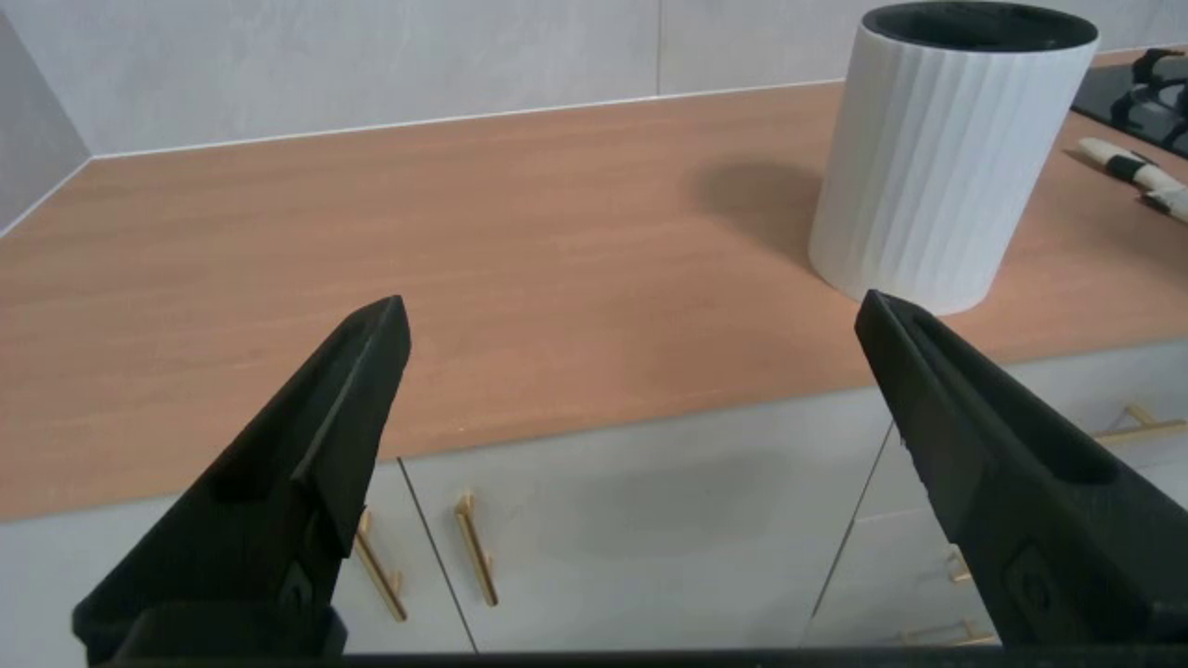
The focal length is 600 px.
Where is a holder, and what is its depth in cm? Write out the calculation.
Position in the image: (947, 158)
Edges: (836, 127), (1037, 172)
Span in pixels = √((1037 - 836)² + (172 - 127)²) = 206 px
Actual span ≈ 13.7 cm
Distance = focal length · actual span / span in pixels = 600 · 13.7 / 206 = 39.9 cm
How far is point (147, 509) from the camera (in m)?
0.37
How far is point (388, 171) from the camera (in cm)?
70.9
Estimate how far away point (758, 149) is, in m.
0.72
